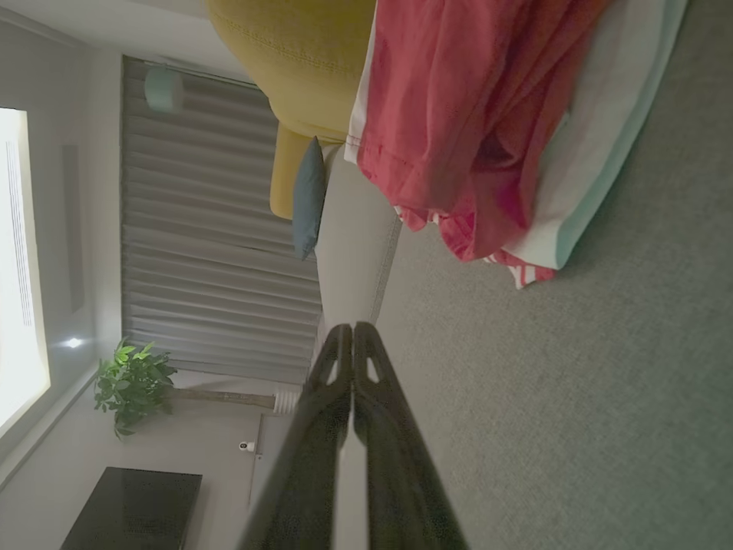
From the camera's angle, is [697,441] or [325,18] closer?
[697,441]

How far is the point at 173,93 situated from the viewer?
2922mm

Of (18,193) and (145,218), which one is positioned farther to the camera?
(145,218)

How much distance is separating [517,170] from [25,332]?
3.584 meters

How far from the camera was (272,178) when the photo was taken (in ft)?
9.595

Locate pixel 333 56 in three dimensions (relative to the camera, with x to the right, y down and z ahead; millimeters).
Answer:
(-43, -279, 502)

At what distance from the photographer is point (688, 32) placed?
0.449ft

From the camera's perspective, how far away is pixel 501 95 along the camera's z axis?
16.0 cm

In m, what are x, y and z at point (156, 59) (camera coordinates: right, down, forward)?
(-1.694, -1.735, 3.063)

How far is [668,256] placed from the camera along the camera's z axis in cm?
13.0

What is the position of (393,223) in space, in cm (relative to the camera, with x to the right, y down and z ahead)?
(4.4, -8.3, 63.3)

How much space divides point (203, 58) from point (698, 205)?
314.2cm

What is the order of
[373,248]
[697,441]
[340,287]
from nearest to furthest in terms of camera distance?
[697,441]
[373,248]
[340,287]

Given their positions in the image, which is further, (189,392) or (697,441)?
(189,392)

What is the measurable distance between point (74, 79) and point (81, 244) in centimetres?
136.7

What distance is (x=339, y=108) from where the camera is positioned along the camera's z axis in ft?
2.326

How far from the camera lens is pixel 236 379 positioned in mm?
4131

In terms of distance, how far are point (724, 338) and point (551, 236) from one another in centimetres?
6.3

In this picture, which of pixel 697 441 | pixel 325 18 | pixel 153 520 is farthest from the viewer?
pixel 153 520

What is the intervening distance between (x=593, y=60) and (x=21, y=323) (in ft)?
11.682

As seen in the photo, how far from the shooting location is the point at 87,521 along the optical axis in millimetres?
2168

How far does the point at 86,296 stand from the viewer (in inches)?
136.61

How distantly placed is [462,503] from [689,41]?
0.757ft
